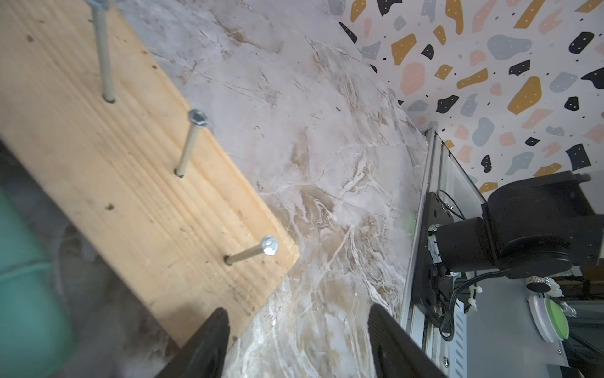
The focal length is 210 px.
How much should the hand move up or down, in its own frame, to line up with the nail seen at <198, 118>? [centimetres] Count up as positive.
+7.4
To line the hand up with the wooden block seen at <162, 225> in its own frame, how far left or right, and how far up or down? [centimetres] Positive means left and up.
(+6.8, +2.8)
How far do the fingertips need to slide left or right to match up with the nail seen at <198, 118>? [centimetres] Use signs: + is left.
+4.4
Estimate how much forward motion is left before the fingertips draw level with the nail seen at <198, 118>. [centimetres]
3.6
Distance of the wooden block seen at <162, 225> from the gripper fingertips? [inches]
3.1
